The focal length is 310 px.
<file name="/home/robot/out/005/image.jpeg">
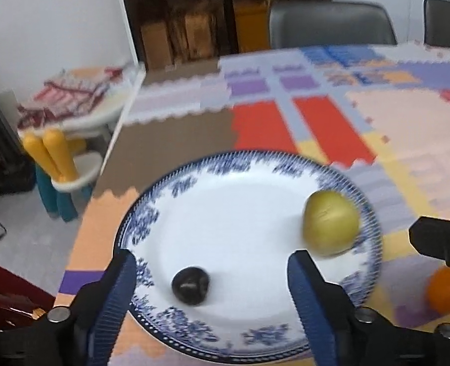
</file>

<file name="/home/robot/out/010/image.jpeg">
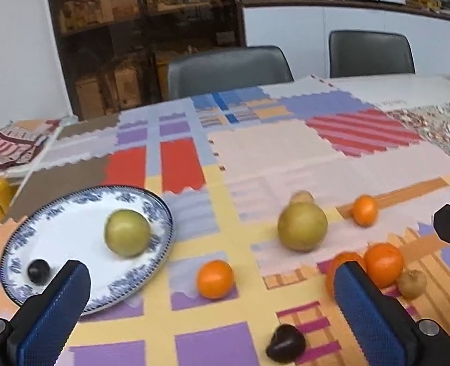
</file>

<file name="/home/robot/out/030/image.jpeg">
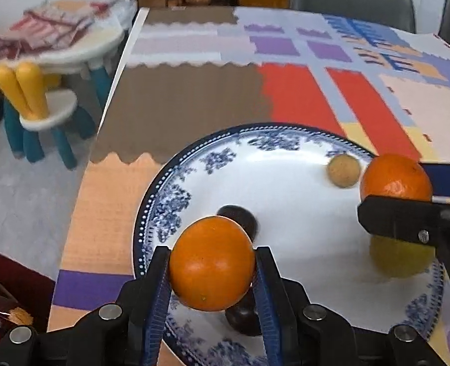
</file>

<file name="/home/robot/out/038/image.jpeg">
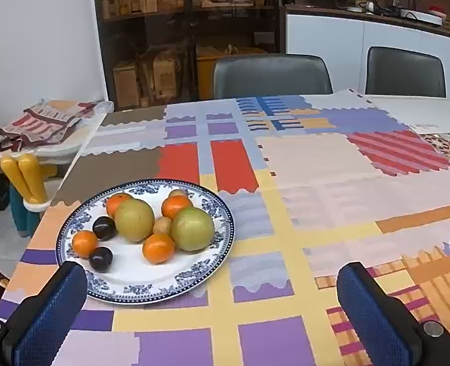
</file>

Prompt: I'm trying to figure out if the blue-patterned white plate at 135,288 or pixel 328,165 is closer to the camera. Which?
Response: blue-patterned white plate at 135,288

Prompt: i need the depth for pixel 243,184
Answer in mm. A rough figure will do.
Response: 456

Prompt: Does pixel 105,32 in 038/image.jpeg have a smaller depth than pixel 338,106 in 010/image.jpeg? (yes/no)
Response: No.

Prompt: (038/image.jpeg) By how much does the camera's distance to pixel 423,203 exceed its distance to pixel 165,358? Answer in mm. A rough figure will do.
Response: 163

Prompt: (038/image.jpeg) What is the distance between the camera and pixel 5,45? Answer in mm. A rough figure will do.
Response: 1336

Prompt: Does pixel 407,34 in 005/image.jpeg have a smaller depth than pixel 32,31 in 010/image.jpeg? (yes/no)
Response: Yes.

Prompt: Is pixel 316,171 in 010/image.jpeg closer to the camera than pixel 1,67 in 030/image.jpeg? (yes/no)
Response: Yes.

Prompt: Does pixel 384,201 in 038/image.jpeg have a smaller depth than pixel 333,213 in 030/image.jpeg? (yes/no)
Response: No.

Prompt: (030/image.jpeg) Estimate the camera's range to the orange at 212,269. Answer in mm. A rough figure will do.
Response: 94

